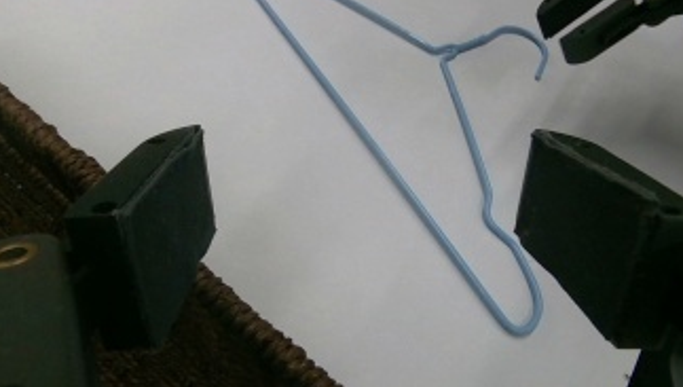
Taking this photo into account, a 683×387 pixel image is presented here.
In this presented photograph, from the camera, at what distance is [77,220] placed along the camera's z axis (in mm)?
72

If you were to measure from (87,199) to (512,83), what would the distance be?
34.0 centimetres

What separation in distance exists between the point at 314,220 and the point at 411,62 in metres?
0.162

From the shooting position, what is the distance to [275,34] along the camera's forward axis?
34.4 centimetres

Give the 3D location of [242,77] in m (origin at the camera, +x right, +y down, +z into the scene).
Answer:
(-0.068, -0.080, 0.315)

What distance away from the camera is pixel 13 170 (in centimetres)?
21.3

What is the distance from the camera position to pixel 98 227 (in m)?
0.072

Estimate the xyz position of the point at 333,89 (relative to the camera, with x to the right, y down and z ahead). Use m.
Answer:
(-0.006, -0.072, 0.318)

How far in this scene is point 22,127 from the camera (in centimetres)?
13.0

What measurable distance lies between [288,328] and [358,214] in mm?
78

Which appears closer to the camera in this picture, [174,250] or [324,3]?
[174,250]

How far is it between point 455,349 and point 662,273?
0.170 m

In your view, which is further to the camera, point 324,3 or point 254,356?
point 324,3

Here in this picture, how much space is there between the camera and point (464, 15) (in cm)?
39.3

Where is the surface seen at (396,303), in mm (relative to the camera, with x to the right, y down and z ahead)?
(29, 58, 241)

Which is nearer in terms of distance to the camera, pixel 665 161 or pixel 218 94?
pixel 218 94

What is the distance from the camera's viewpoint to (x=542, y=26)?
0.281 meters

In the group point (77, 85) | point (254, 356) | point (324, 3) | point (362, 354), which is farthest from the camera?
point (324, 3)

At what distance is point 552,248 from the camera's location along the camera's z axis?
98mm

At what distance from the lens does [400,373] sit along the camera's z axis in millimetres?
222

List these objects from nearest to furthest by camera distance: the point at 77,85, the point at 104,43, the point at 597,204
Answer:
the point at 597,204, the point at 77,85, the point at 104,43

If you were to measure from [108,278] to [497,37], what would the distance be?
0.381 meters

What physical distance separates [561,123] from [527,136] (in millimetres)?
35
